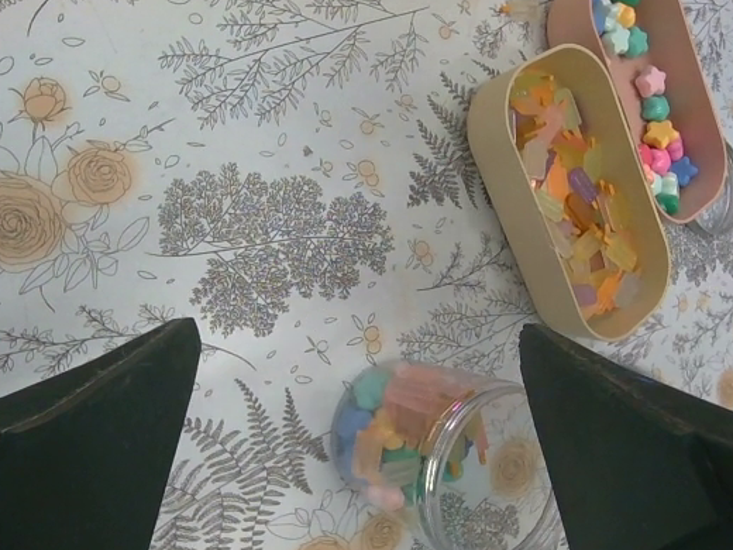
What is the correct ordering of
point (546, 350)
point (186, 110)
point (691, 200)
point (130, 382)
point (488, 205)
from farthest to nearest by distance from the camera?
point (691, 200), point (488, 205), point (186, 110), point (546, 350), point (130, 382)

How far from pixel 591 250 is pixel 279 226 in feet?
0.72

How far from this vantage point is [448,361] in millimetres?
349

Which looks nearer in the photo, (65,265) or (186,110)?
(65,265)

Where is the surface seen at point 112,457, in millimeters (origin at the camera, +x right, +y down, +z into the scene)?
(-46, 33, 100)

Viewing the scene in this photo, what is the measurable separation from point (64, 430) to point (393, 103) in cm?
28.3

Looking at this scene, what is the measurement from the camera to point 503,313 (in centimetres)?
37.0

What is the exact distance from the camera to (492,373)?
1.199 ft

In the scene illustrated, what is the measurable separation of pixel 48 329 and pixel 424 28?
0.884 ft

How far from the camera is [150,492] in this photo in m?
0.12

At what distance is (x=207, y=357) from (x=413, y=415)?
10.7cm

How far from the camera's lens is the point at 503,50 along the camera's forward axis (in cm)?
37.2

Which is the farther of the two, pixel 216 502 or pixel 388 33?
pixel 388 33

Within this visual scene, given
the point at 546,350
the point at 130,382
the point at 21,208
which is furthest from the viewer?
the point at 21,208

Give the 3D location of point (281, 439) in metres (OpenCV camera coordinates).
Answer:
(-0.046, 0.088, 0.296)

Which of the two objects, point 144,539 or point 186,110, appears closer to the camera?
point 144,539

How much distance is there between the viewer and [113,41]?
25.7 cm

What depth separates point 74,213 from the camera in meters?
0.25

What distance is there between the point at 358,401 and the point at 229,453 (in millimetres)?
72

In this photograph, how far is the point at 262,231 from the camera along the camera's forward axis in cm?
29.2

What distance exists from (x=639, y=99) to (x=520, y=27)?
124mm

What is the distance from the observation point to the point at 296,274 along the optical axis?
30.1cm

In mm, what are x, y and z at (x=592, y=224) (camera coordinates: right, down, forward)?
(159, -35, 389)
